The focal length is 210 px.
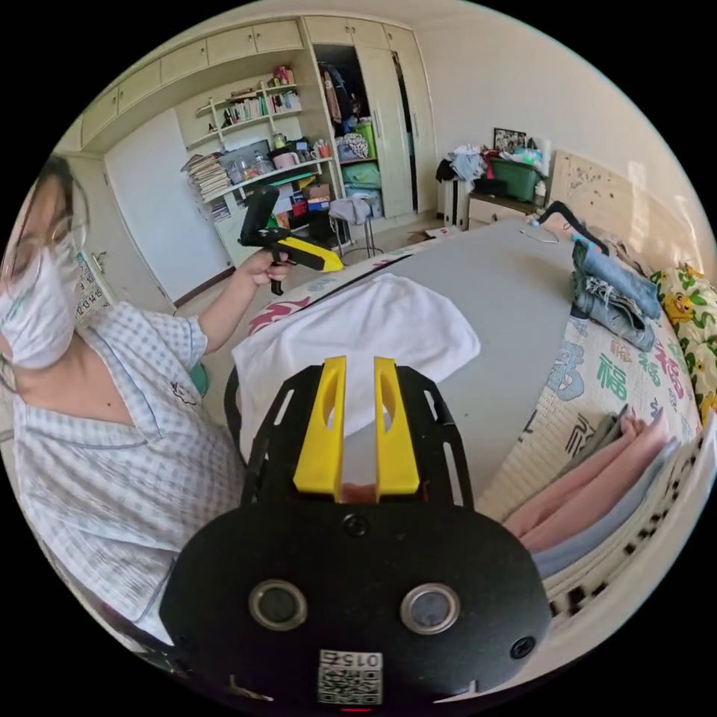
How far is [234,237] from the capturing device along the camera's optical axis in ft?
5.260

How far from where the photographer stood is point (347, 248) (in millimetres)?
2066

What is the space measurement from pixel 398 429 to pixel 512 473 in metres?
0.266

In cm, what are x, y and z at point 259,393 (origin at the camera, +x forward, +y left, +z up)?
(33.3, 17.2, -5.0)

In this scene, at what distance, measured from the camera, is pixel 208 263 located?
201.4 cm

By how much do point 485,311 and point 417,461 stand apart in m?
0.437

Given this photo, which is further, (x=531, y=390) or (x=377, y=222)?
(x=377, y=222)

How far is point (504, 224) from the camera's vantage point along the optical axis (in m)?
0.835

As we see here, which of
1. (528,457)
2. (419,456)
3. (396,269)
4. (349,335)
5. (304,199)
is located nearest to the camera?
(419,456)

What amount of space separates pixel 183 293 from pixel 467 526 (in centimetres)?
319.4

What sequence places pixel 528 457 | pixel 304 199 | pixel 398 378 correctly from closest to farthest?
pixel 398 378 → pixel 528 457 → pixel 304 199

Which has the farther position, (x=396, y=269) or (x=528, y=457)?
(x=396, y=269)

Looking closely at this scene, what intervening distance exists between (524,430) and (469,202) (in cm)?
216.1

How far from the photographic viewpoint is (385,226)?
7.518ft

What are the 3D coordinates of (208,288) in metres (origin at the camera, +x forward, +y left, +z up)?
(2.217, 1.980, 0.986)

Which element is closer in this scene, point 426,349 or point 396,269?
point 426,349

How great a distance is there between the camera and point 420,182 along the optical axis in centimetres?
197.8

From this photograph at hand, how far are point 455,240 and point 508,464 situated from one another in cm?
78.2

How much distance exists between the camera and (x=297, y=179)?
1.654m

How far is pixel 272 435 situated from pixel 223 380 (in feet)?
4.720

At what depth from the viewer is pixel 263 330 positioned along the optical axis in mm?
416

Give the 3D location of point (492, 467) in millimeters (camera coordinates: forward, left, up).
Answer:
(226, -175, -136)

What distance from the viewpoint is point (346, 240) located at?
2107 millimetres
